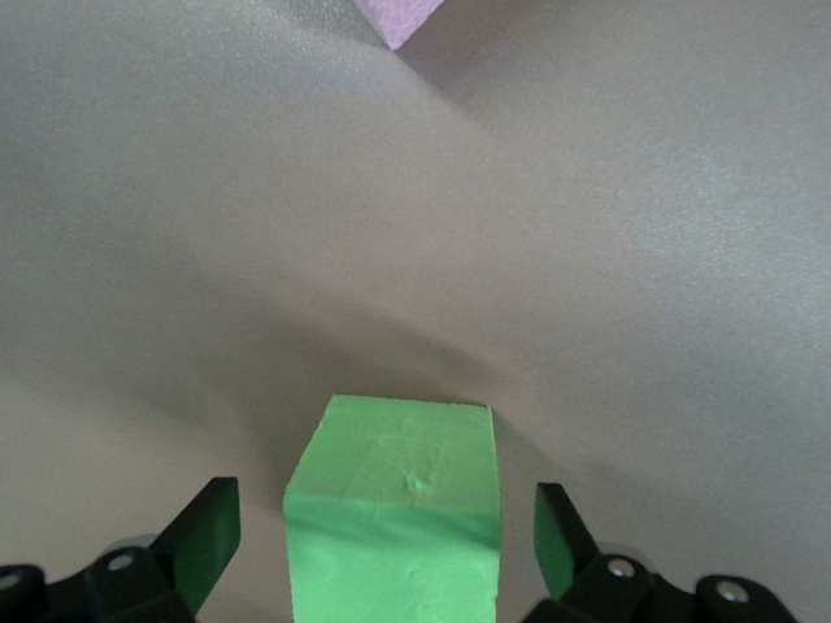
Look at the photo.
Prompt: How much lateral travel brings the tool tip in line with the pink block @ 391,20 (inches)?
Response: Right by 0.1 inches

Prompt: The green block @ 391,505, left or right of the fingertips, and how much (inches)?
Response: Right by 0.1 inches

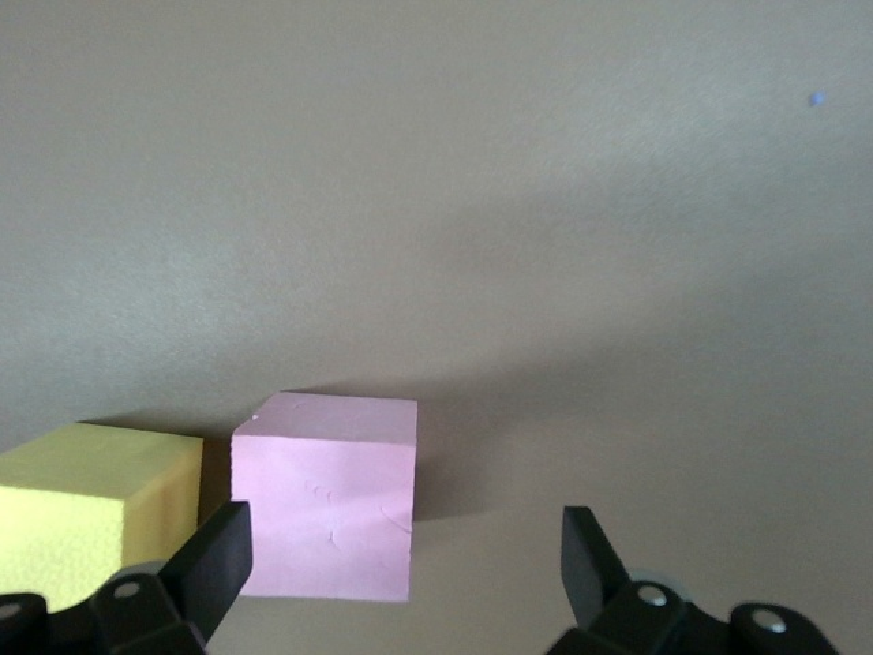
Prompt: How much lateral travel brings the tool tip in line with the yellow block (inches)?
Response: Left by 4.2 inches

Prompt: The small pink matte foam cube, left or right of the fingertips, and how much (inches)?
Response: Left by 1.2 inches

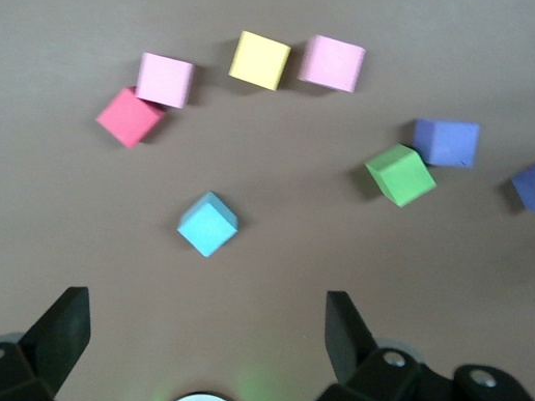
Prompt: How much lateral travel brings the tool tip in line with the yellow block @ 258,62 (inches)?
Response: Right by 1.7 inches

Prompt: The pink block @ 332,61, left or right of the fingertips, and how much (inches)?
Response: Right by 5.5 inches

